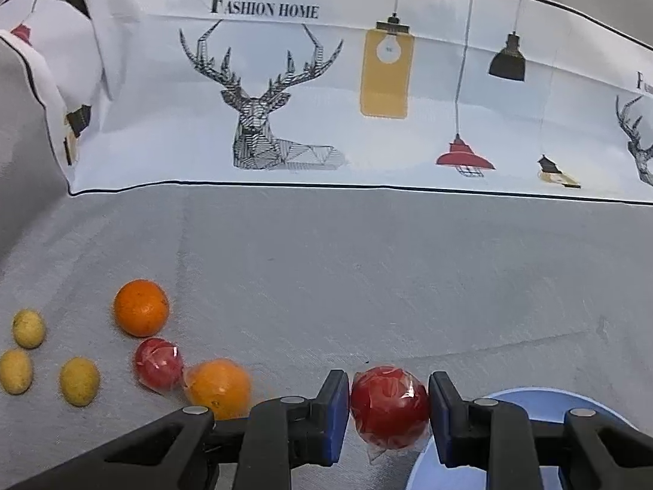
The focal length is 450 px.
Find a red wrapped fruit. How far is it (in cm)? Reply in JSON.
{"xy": [390, 407], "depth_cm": 13.7}
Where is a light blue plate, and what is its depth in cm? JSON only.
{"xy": [549, 404], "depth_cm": 28.8}
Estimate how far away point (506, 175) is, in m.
0.557
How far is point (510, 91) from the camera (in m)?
0.569
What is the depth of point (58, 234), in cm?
31.1
